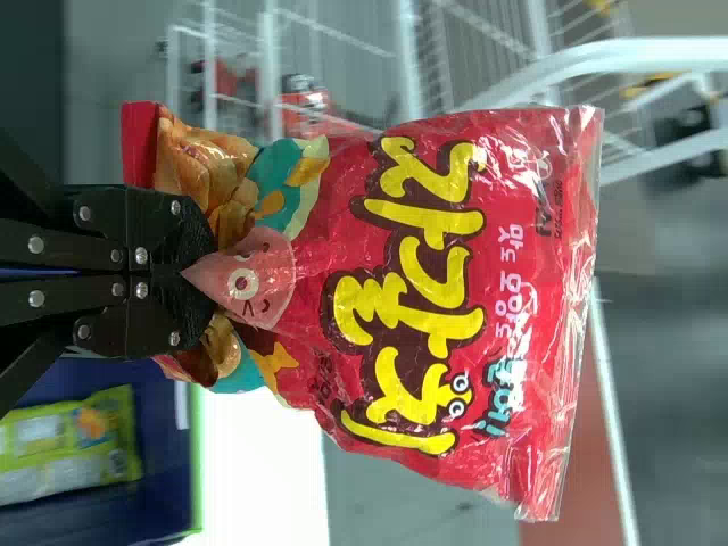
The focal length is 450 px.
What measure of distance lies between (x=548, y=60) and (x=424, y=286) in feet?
0.750

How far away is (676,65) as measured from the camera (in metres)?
0.289

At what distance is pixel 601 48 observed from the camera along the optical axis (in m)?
0.280

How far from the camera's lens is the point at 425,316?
0.487ft

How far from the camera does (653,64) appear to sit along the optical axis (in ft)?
0.932

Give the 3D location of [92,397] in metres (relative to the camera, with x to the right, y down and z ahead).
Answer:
(-0.247, 0.114, 0.398)

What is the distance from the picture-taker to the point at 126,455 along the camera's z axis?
1.312 ft

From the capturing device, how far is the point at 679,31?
165.4 centimetres

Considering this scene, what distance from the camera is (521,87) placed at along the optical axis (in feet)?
1.021

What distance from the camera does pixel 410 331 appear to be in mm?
148

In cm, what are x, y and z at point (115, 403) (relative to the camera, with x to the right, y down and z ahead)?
(-23.1, 12.1, 40.5)

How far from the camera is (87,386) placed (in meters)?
0.401

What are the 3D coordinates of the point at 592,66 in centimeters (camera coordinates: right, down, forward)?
(14.3, -13.1, 28.5)
